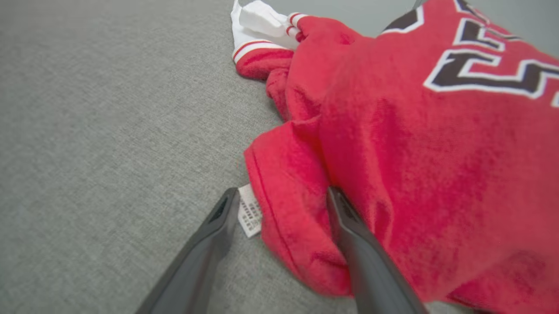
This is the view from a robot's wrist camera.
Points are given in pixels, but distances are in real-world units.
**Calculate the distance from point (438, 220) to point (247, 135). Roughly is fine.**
~10 cm

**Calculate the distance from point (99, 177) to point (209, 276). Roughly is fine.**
~7 cm

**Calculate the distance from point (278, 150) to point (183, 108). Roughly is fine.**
~7 cm

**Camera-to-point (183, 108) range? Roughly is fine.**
~13 cm

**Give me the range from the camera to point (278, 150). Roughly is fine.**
~10 cm

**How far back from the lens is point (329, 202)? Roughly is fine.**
~9 cm

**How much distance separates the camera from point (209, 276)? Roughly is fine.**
~7 cm

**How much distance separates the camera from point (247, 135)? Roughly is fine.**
~12 cm

